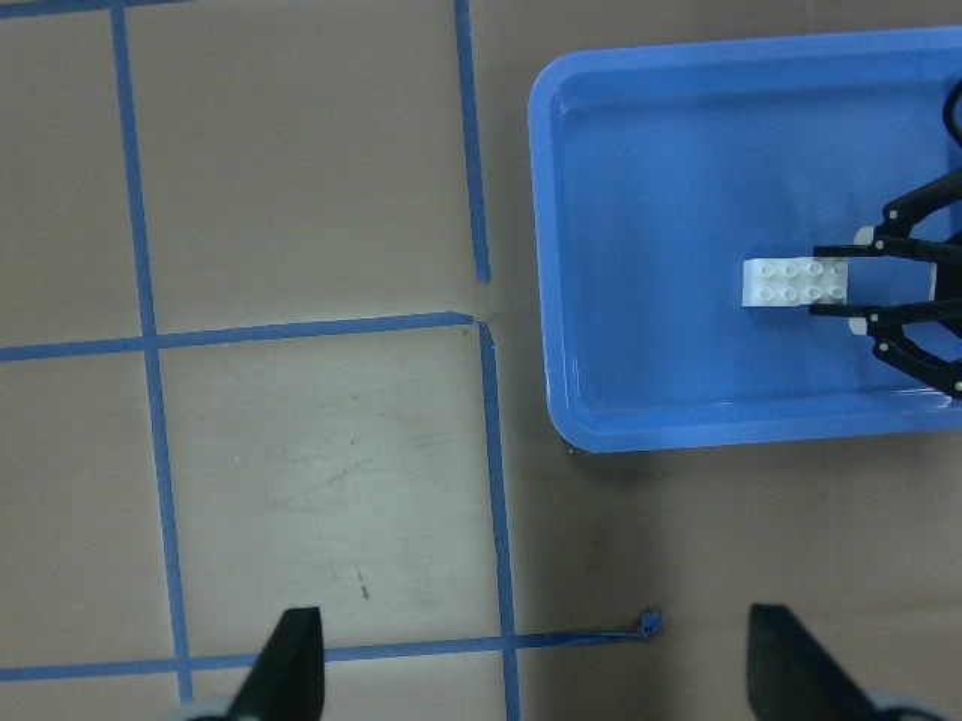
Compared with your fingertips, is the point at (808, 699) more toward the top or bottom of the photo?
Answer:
bottom
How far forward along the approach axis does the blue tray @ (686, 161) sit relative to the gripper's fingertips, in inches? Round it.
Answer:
roughly 14 inches
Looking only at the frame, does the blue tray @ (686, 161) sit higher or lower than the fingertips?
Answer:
higher
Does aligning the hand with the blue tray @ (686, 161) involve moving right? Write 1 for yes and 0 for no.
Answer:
1
